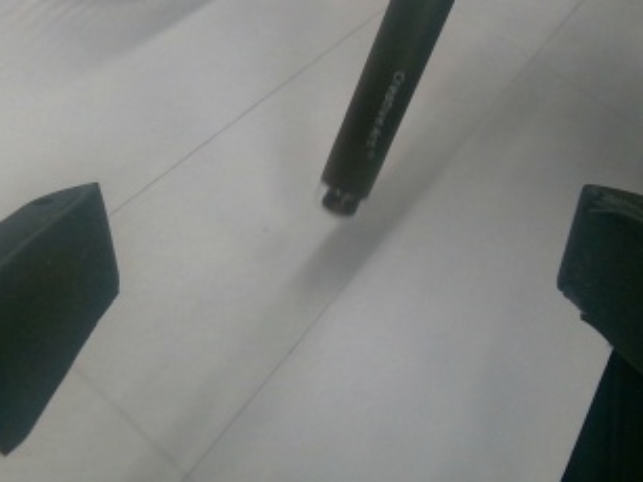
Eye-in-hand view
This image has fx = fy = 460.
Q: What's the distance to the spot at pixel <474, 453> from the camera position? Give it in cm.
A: approximately 17.1 cm
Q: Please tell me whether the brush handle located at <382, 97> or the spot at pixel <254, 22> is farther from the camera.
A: the spot at pixel <254, 22>
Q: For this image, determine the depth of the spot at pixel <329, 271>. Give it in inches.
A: approximately 7.6 in
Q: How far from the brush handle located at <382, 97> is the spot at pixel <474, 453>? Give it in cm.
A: approximately 13.4 cm
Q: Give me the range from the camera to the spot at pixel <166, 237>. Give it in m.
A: approximately 0.186 m
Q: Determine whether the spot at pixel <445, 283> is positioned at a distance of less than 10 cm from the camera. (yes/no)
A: no
